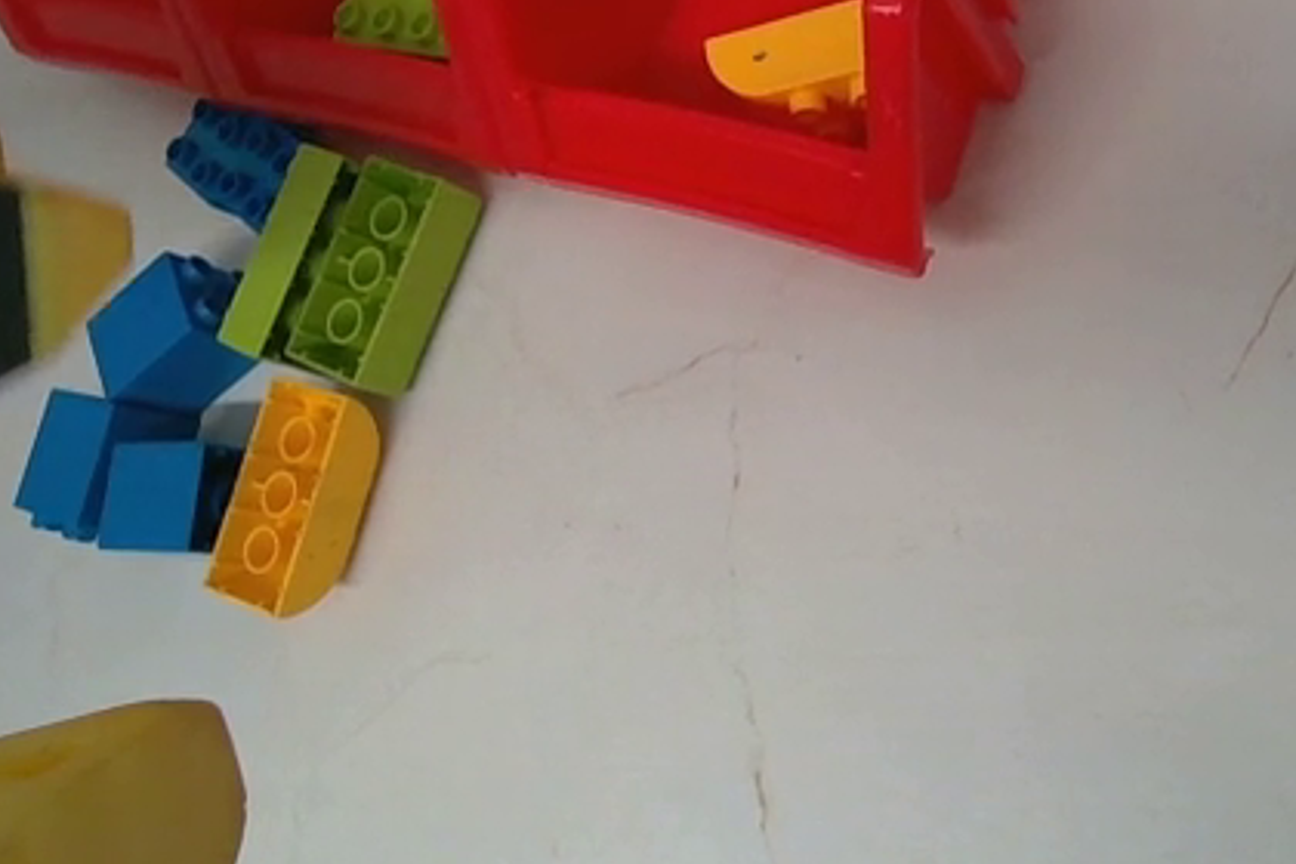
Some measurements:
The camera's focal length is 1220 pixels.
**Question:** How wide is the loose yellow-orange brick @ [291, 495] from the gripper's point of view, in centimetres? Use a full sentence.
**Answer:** The true width of the loose yellow-orange brick @ [291, 495] is 3.8 centimetres.

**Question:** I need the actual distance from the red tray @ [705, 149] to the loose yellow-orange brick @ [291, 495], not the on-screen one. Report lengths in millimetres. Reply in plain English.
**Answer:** Straight-line distance, the red tray @ [705, 149] to the loose yellow-orange brick @ [291, 495]: 163 millimetres.

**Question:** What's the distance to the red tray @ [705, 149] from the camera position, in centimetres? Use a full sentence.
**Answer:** The red tray @ [705, 149] appears at a camera distance of 28.5 centimetres.

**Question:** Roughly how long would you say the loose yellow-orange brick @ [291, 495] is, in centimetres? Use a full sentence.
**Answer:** At full length, the loose yellow-orange brick @ [291, 495] measures close to 6.5 centimetres.

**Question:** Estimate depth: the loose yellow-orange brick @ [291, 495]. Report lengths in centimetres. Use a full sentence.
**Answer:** The camera sees the loose yellow-orange brick @ [291, 495] at a depth of 34.4 centimetres.

